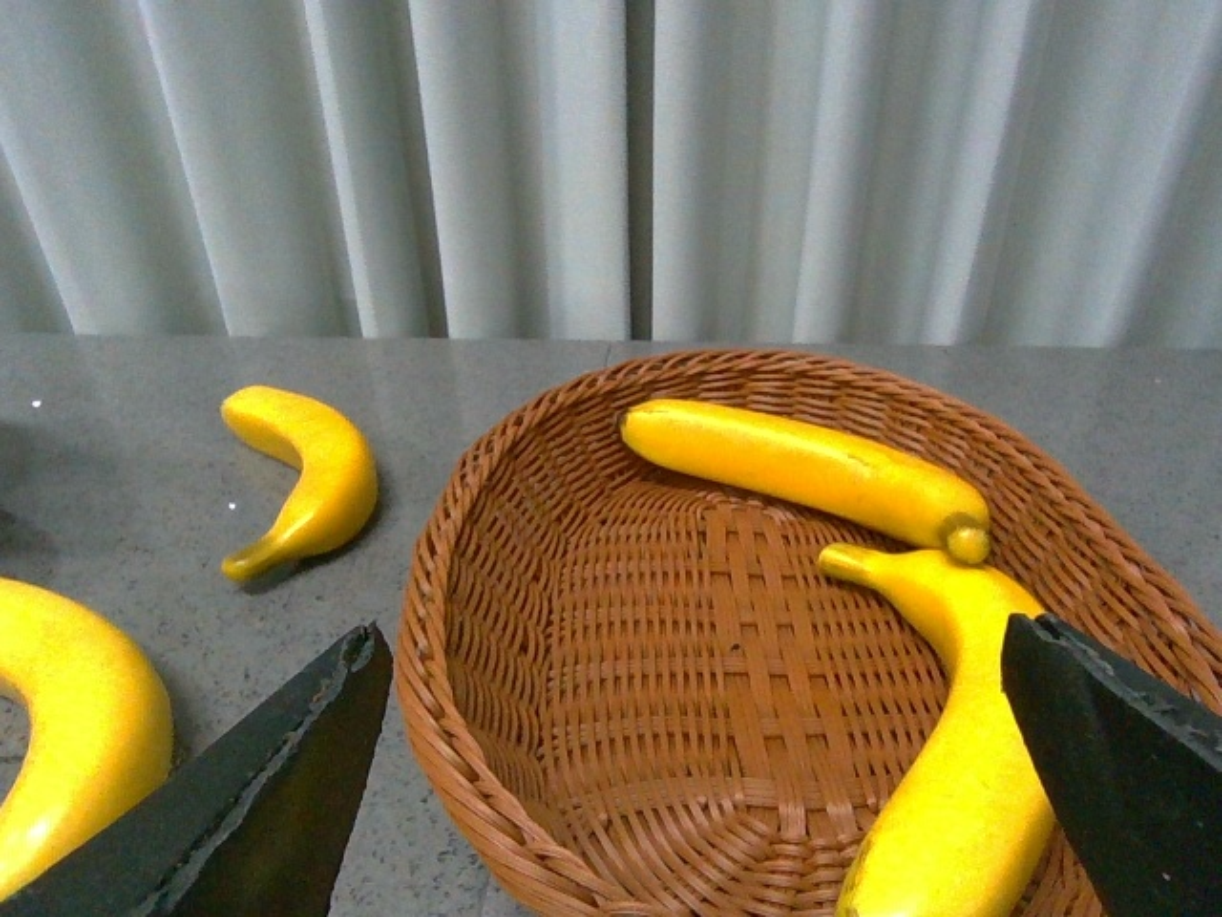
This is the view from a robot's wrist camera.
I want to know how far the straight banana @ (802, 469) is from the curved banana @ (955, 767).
6.8 in
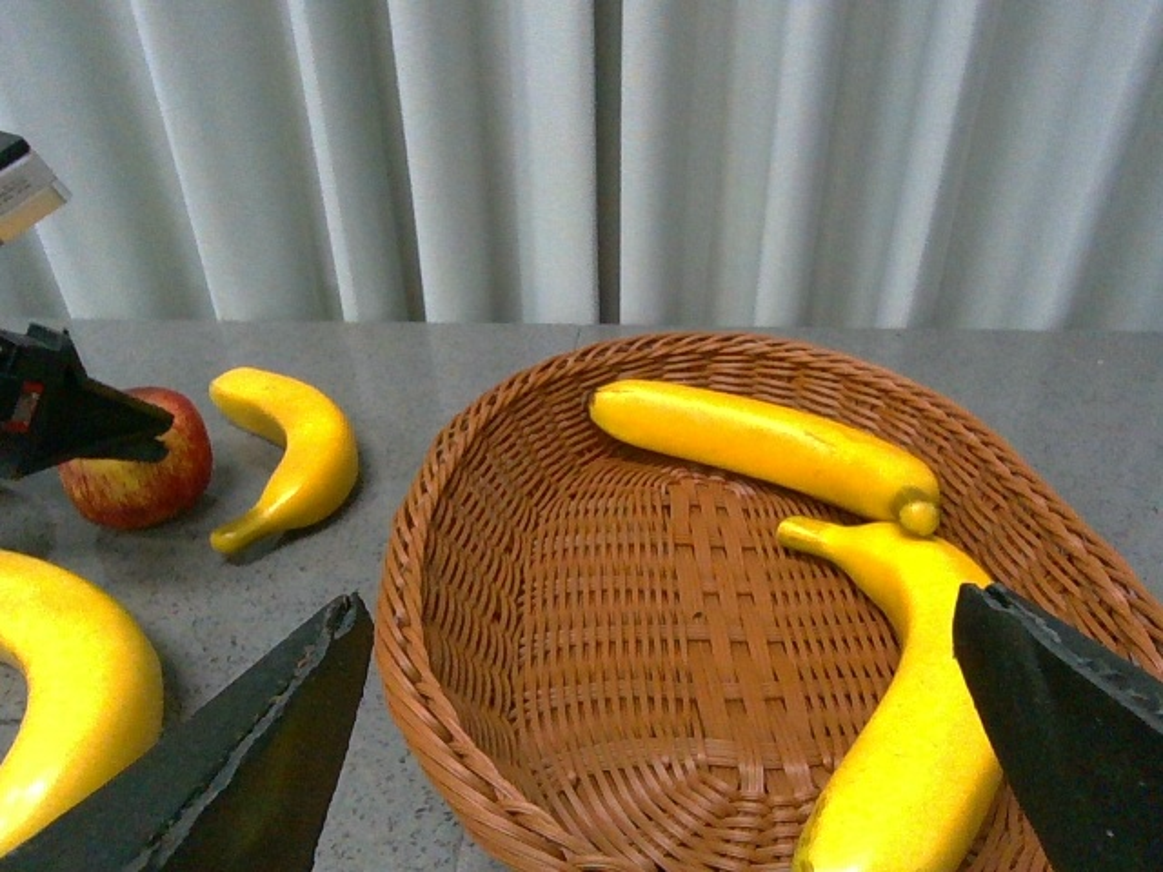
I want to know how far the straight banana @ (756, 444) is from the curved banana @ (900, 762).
7.3 in
